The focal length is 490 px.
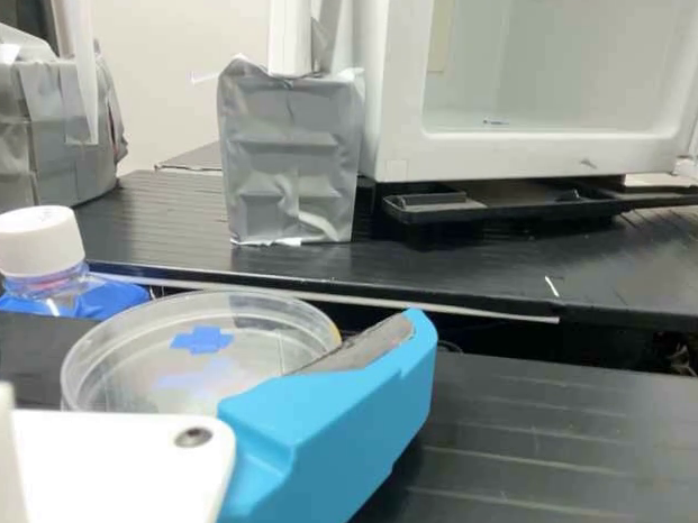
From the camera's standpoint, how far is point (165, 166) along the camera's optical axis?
0.603 metres

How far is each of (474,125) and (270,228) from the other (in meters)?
0.214

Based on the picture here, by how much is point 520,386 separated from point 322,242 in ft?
0.648

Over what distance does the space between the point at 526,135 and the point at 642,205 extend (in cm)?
11.6

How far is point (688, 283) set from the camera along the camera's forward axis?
1.008ft

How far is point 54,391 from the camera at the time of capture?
0.184 meters

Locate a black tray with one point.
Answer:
(459,204)

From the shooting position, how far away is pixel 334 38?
40.5 cm

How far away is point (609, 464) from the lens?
15.7cm

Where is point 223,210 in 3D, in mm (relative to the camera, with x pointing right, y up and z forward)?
(-109, 44, 425)

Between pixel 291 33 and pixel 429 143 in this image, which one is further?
pixel 429 143

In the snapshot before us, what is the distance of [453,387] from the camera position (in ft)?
0.617

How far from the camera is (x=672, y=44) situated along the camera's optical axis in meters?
0.447

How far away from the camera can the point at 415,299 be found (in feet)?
0.950

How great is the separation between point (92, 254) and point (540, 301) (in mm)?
282

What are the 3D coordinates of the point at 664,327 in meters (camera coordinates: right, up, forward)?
(0.172, -0.036, 0.269)

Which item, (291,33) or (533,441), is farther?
(291,33)

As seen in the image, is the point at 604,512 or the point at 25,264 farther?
the point at 25,264
